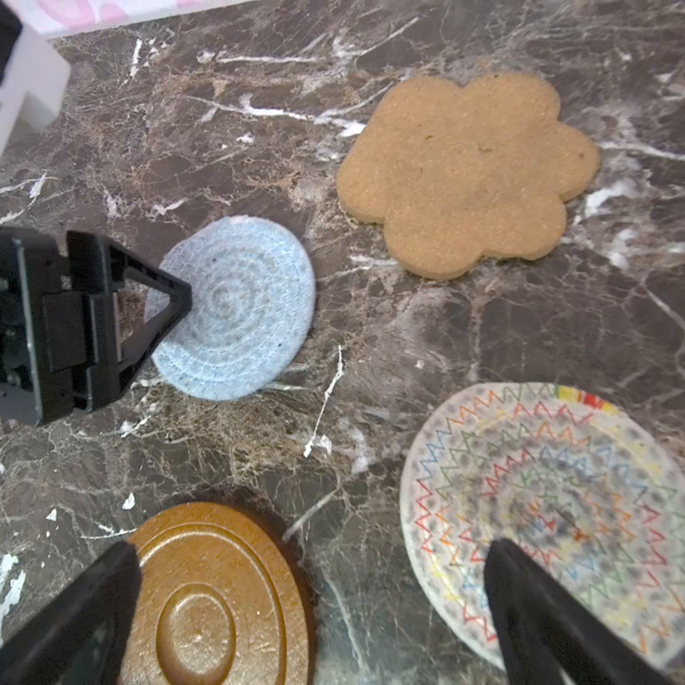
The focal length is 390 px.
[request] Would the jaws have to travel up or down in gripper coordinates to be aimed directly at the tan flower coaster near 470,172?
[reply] up
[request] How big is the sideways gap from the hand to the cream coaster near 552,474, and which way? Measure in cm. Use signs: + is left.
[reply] -10.0
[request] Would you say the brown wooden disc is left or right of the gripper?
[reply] left
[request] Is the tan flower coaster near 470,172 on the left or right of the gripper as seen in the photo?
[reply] right
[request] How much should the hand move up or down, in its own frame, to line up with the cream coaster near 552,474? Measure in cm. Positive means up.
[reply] -2.7
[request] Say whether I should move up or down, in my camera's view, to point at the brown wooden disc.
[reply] down
